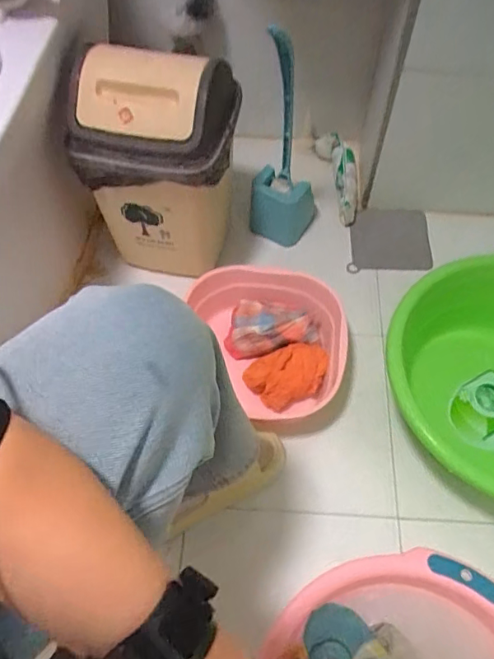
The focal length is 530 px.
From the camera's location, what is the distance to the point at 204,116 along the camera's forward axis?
2.356ft

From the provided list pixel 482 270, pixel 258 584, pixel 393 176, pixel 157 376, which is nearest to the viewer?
pixel 157 376

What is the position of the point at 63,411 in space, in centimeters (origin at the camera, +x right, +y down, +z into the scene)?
(-11.2, 5.0, 32.1)

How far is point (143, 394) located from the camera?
33.1 cm

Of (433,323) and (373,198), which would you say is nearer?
(433,323)

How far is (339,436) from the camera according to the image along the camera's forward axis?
32.68 inches

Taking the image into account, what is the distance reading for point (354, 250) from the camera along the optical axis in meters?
1.081

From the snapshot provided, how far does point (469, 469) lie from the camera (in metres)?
0.687

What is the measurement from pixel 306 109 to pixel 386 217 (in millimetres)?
285

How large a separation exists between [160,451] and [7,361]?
11.4 cm

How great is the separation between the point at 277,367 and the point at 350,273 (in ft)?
0.969

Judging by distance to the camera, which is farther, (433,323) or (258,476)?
(433,323)

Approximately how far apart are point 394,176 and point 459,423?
502mm

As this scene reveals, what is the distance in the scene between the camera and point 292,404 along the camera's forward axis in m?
0.832

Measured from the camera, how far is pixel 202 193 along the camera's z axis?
2.652 ft

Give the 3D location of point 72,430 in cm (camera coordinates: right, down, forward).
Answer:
(-10.6, 6.1, 32.1)

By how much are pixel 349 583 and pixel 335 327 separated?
0.373m

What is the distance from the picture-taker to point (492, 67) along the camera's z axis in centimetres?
80.1

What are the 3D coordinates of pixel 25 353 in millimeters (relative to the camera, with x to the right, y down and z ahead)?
(-143, 16, 338)

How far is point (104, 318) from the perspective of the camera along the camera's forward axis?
33.7 cm

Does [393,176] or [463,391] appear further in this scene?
[393,176]

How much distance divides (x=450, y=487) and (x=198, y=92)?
0.656 meters

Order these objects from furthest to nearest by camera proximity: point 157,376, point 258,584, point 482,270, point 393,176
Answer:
point 393,176 → point 482,270 → point 258,584 → point 157,376
